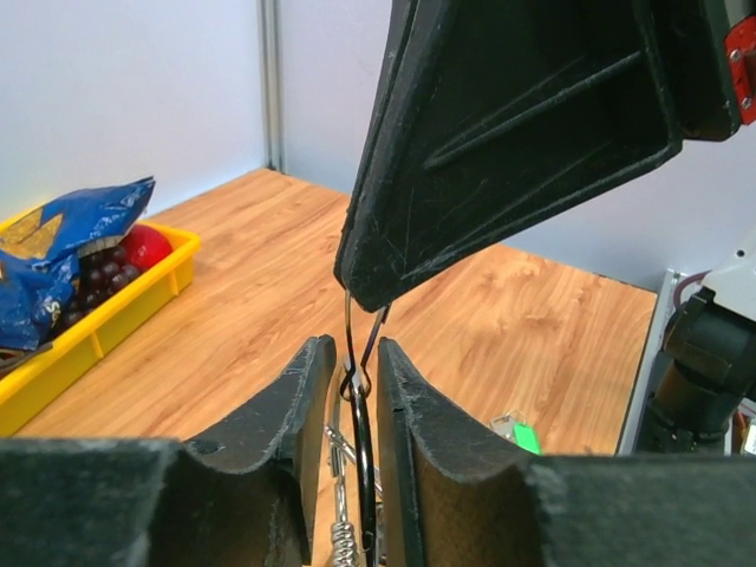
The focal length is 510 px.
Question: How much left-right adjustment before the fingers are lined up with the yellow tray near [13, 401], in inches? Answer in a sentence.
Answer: The off-center distance of the yellow tray near [13, 401] from the gripper centerline is 11.5 in to the left.

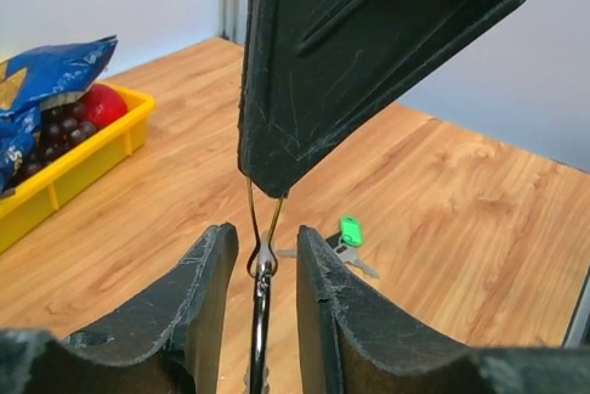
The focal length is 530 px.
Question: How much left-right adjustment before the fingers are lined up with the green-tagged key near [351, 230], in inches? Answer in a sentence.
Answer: The off-center distance of the green-tagged key near [351, 230] from the gripper centerline is 3.7 in to the right.

